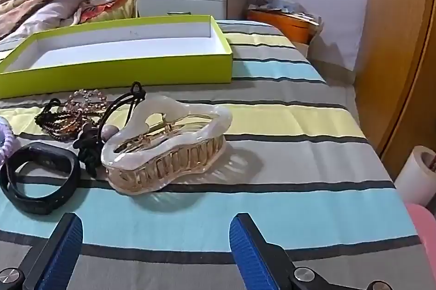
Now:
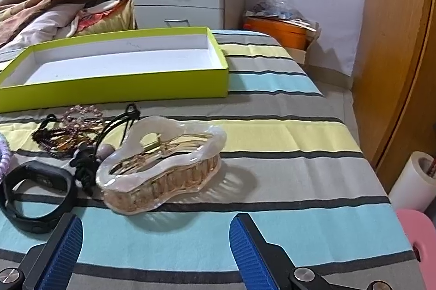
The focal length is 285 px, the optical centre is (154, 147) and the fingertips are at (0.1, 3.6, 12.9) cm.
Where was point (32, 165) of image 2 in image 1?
[35, 147]
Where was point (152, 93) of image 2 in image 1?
[156, 78]
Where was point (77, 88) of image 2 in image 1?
[80, 73]
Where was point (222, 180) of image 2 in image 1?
[228, 162]
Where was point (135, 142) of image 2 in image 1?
[140, 121]
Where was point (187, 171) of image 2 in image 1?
[192, 150]
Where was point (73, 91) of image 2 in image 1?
[77, 76]
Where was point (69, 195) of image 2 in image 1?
[73, 176]
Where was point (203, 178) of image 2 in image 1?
[208, 159]
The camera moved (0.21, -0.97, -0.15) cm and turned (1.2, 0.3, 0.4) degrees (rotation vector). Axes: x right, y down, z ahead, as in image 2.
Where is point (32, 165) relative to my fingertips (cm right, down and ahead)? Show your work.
In image 1: (35, 147)
Lens distortion: too large to triangulate
Depth: about 20.7 cm
Right of the camera: about -9.5 cm
Down from the camera: about 1.4 cm
Offset = (right, down, depth) - fingertips = (-9.5, 1.4, 20.7) - (0.1, 3.6, 12.9) = (-9.6, -2.2, 7.8) cm
If I closed now, would that point be between the fingertips? no
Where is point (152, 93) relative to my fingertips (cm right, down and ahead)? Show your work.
In image 1: (156, 78)
Lens distortion: small
With the camera's turn undone = (156, 78) rotated by (-1.2, -0.3, -0.4) degrees = (154, 84)
Disparity in y = 84 - 93 = -9 px, too small to triangulate
Depth: about 29.0 cm
Right of the camera = (x - centre x) * depth / focal length = (152 - 154) * 29.0 / 285 = -0.2 cm
Down from the camera = (y - centre y) * depth / focal length = (93 - 147) * 29.0 / 285 = -5.5 cm
Offset = (right, down, depth) - fingertips = (-0.2, -5.5, 29.0) - (0.1, 3.6, 12.9) = (-0.3, -9.1, 16.1) cm
If I closed now, would that point be between the fingertips? no
